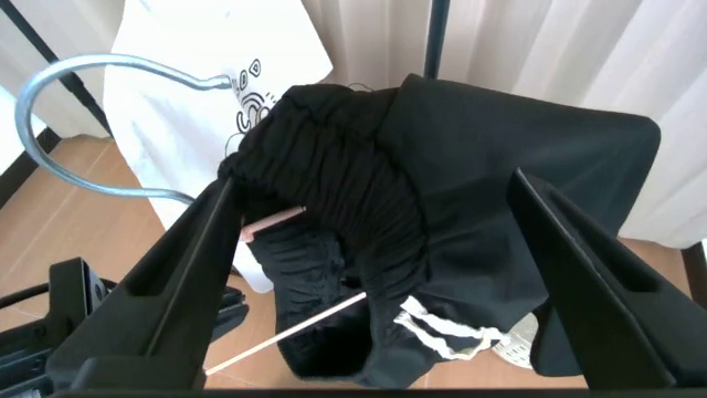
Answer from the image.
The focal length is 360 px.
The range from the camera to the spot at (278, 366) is 1.15 m.
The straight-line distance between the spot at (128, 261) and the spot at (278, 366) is 0.72 m.
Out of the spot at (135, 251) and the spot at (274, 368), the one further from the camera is the spot at (135, 251).
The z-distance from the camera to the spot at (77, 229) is 1.46 m.
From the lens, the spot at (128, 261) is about 1.37 m away.
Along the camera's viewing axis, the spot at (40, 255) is 1.39 m out.
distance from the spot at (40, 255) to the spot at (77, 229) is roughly 0.16 m
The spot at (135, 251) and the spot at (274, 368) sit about 0.73 m from each other.
